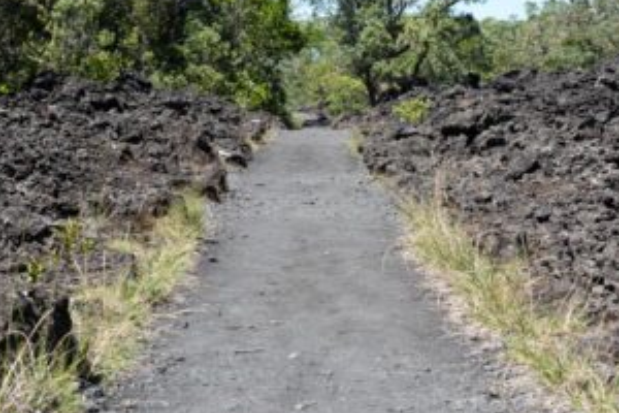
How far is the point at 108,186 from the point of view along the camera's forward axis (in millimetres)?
13084

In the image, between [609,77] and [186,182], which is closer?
[186,182]

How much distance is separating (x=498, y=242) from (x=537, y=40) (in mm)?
42326

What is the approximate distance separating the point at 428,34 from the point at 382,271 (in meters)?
33.7

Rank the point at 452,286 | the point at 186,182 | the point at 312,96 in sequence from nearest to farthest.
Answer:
the point at 452,286
the point at 186,182
the point at 312,96

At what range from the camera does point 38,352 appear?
6.94 m

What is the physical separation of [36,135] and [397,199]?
15.3ft

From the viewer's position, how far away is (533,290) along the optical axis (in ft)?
28.7

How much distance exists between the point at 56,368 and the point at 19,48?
73.0 feet

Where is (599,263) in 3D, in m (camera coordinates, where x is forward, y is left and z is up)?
(8.89, -2.15, -0.42)

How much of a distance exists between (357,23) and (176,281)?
37375mm

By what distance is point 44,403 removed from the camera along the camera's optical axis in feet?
21.4

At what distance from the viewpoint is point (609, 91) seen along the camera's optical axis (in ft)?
66.4

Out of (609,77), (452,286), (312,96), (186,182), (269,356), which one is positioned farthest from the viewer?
(312,96)

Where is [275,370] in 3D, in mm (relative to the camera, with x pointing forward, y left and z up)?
(7697, 219, -1053)

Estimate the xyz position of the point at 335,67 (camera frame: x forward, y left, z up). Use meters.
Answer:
(47.29, -1.02, 5.52)

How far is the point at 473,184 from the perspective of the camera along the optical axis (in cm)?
1344

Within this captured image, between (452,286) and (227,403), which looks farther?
(452,286)

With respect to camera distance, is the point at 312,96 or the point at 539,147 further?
the point at 312,96

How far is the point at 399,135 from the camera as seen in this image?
21.3m

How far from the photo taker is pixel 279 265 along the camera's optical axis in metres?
11.1

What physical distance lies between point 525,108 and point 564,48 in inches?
1199

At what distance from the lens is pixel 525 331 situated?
26.3ft
